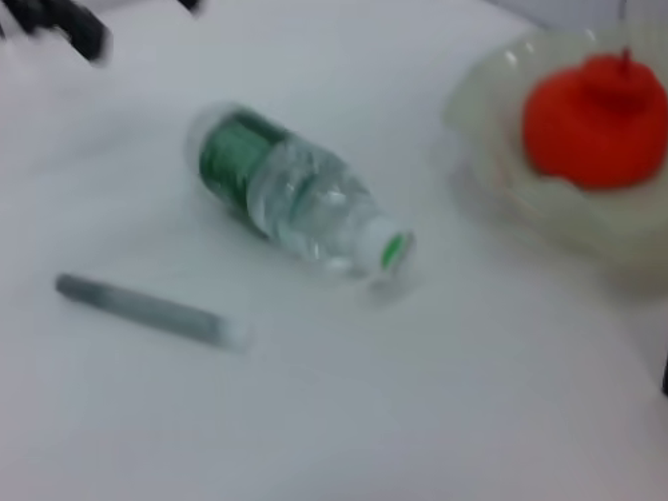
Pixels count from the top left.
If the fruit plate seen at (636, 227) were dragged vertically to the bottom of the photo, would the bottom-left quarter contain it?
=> no
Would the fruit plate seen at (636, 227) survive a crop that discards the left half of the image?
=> yes
